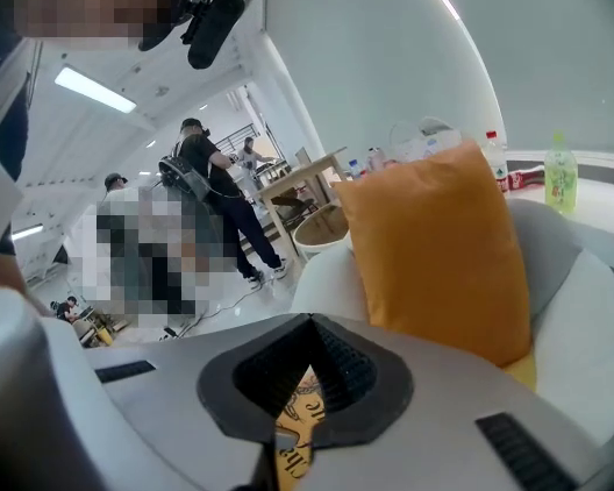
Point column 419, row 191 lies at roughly 29.6 cm from the camera.
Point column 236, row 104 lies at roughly 379.8 cm from the camera.
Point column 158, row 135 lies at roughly 227.6 cm from the camera.
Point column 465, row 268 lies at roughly 25.3 cm from the camera.
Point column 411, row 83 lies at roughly 55.8 cm from the camera.
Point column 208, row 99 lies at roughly 219.7 cm from the camera.
